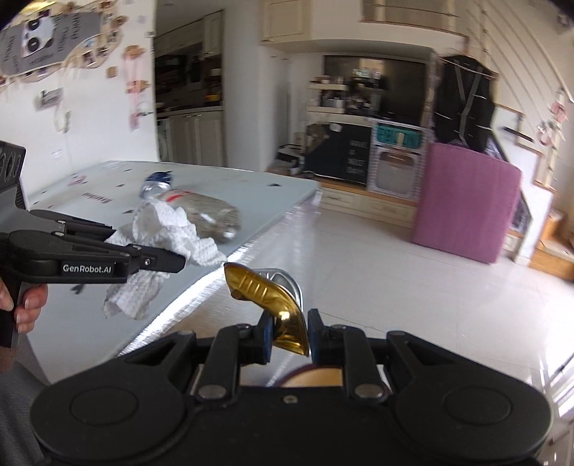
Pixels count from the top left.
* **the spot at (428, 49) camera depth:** 132 centimetres
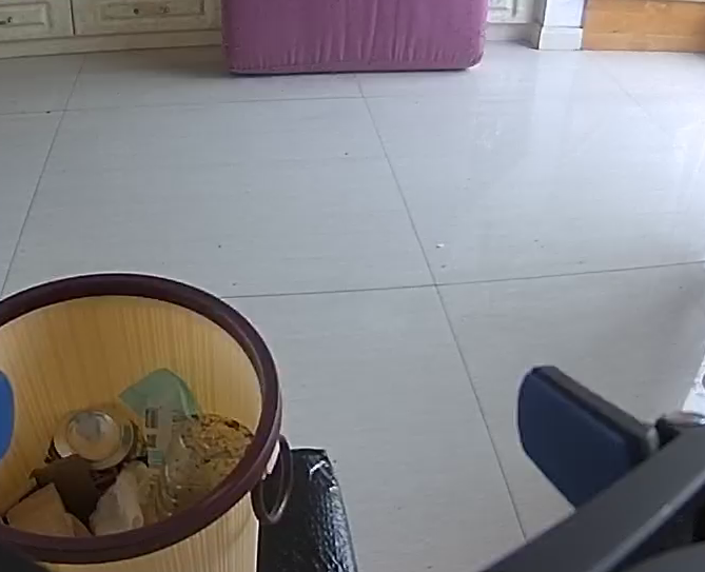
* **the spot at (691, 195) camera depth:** 174 centimetres
